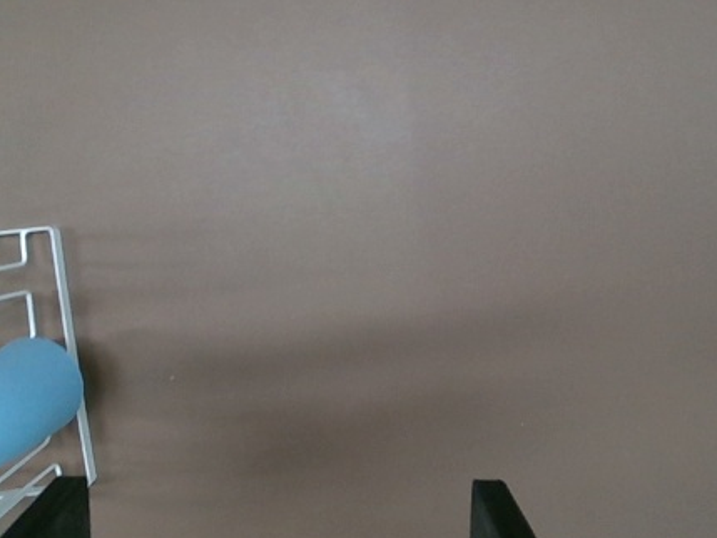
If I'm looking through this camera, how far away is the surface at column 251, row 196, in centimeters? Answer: 53.8
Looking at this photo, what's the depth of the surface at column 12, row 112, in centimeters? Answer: 52.5
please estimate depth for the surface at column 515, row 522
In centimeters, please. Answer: 12.9
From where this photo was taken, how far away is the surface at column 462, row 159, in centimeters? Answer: 53.9
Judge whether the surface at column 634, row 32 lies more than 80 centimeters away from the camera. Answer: no
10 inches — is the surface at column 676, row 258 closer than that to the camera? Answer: no
